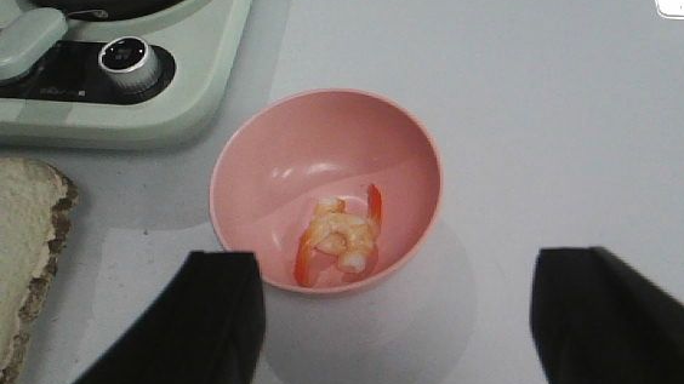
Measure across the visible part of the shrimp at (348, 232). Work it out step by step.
Physical size ≈ 5.2 cm
Edge pixels: (299, 245), (381, 224)
Size in the image = sqrt((381 - 299)^2 + (245 - 224)^2) = 85 px
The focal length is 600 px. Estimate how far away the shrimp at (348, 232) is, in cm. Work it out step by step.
Depth = focal length * physical size / size in the image = 600 * 5.2 / 85 = 36.7 cm
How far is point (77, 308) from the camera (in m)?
0.37
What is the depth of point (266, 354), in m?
0.35
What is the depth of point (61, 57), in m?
0.40
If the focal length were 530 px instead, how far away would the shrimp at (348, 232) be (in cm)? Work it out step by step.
Depth = focal length * physical size / size in the image = 530 * 5.2 / 85 = 32.4 cm
